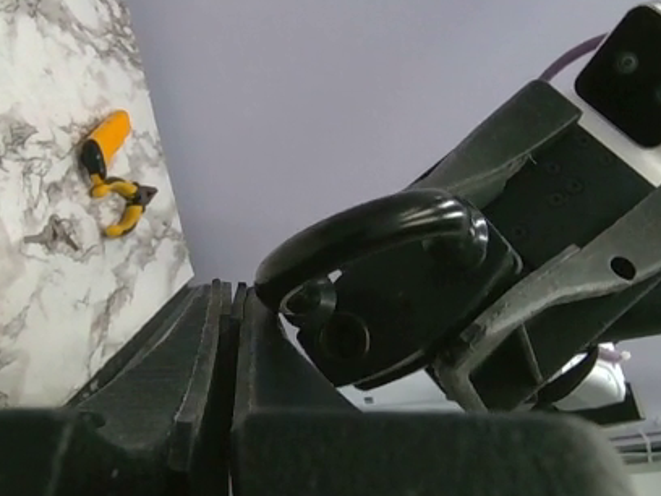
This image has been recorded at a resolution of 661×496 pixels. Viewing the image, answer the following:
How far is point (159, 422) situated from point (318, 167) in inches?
29.38

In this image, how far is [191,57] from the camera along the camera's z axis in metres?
0.784

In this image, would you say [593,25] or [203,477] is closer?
[203,477]

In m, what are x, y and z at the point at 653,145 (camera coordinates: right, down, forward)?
(0.118, -0.038, 0.244)

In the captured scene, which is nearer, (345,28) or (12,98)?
(12,98)

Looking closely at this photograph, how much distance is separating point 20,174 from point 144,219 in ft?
0.762

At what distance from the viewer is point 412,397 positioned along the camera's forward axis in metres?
0.561

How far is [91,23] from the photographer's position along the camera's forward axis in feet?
2.077

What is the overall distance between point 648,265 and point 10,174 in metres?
0.415

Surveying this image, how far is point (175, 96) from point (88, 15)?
0.597 ft

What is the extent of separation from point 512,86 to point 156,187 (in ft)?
1.445

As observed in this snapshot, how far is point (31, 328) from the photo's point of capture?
44.0cm

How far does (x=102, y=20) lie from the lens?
665 mm

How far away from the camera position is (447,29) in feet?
2.497

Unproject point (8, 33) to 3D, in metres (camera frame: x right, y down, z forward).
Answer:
(-0.253, -0.169, 0.469)

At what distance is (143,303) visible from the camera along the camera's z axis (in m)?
0.642

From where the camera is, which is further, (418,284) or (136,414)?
(418,284)

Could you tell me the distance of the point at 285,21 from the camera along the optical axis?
0.769 metres

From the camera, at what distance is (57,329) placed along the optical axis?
47.5cm

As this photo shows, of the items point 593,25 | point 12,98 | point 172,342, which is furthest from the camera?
point 593,25

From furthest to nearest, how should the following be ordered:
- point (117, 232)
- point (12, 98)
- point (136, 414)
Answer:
1. point (117, 232)
2. point (12, 98)
3. point (136, 414)

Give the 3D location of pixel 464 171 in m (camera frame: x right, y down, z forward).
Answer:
(0.041, -0.024, 0.202)

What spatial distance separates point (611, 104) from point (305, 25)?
58.1 cm
